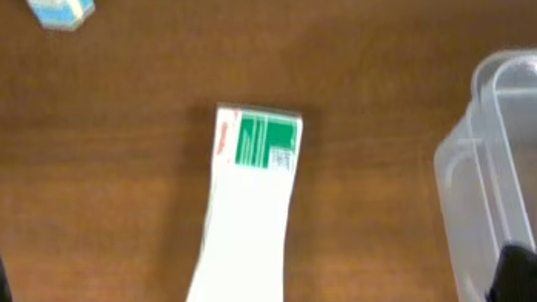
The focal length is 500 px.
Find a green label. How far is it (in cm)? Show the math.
Pixel: (270, 133)
Endpoints: (239, 138), (294, 145)
Span in the image = sqrt((294 - 239)^2 + (145 - 138)^2) = 55 px
Actual span: about 3.2 cm
Depth = focal length * actual span / span in the image = 500 * 3.2 / 55 = 29.1 cm
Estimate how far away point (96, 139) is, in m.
0.320
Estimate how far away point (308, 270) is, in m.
0.288
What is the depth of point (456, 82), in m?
0.341
